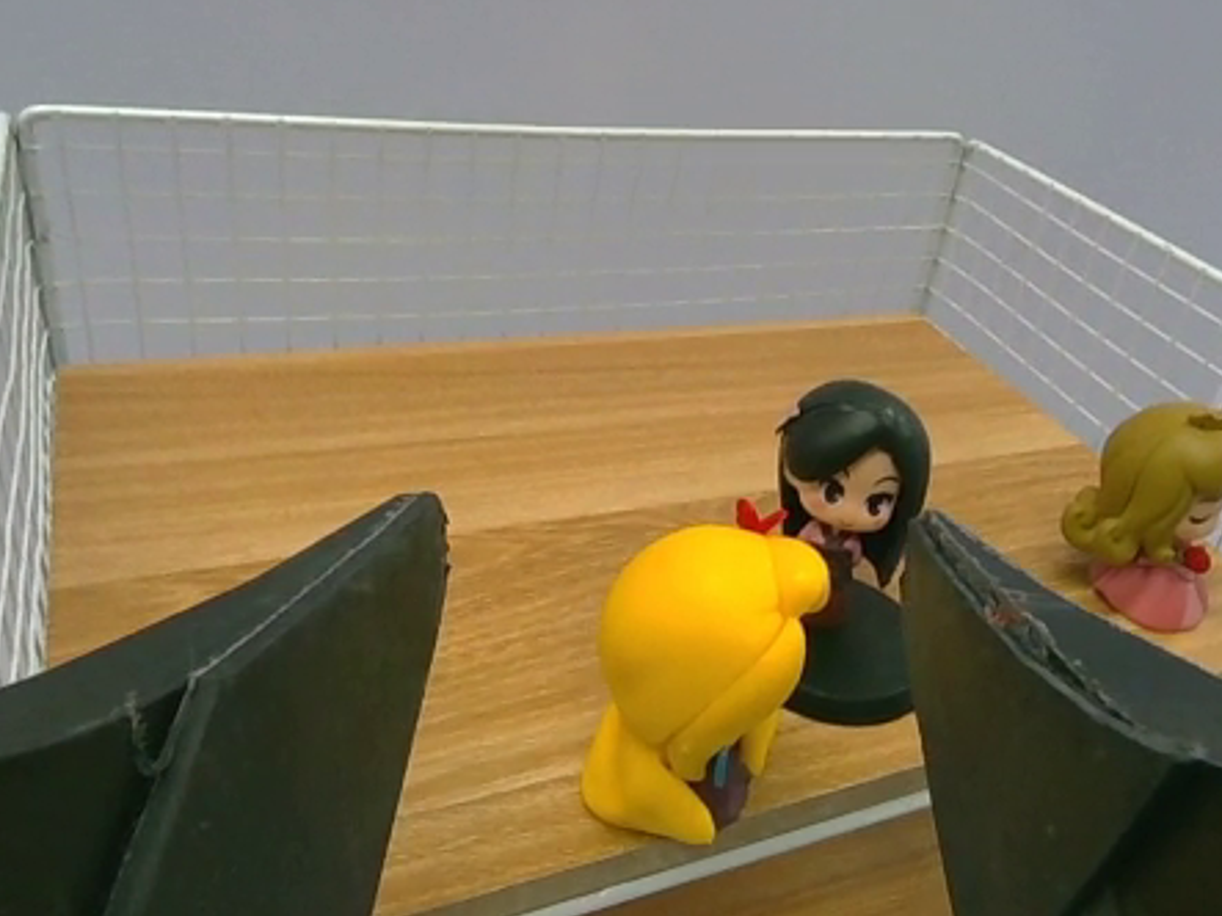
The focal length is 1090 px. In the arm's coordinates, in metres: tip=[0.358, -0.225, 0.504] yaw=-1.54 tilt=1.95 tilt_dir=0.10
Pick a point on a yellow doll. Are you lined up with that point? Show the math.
Yellow doll: pixel (702, 638)
Spot straight below the gripper: (596, 884)
Gap right in the picture ≈ 0.009 m
Gap up in the picture ≈ 0.012 m
Picture right, in the arm's axes = (cos(yaw), sin(yaw)) = (cos(-1.54), sin(-1.54)) = (0.031, -1.000)
Picture up, in the arm's axes = (-sin(yaw), cos(yaw)) = (1.000, 0.031)
Move = gap right × picture right + gap up × picture up = 0.009 × (0.031, -1.000) + 0.012 × (1.000, 0.031) = (0.012, -0.009) m
New position = tip + move = (0.358, -0.225) + (0.012, -0.009) = (0.370, -0.234) m
Length of the move = √(0.012² + (-0.009)²) = 0.015 m
Lined up (within 0.02 m)? 0.015 < 0.02, so yes
